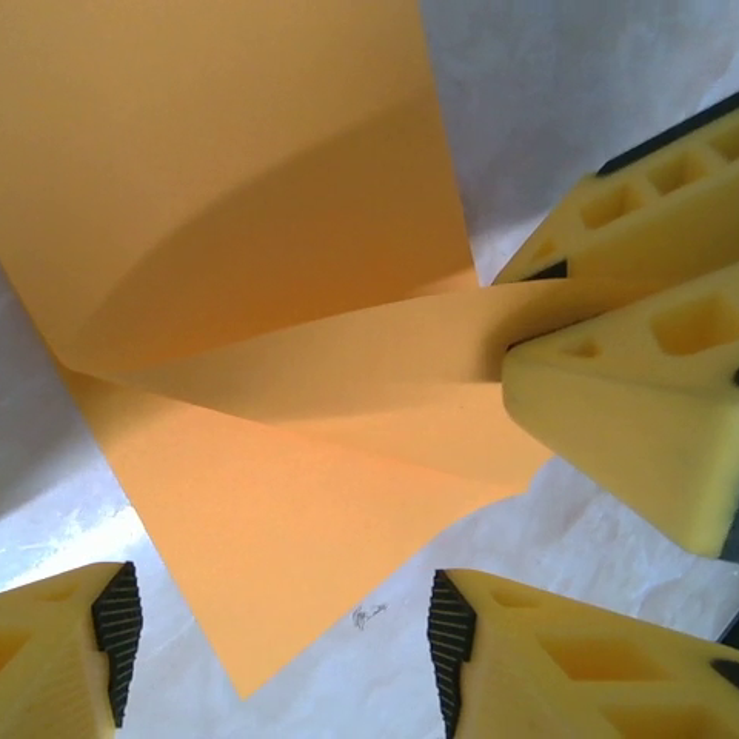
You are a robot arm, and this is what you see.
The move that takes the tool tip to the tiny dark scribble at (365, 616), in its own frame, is 2.2 centimeters to the right, 5.9 centimeters down and 5.0 centimeters forward.
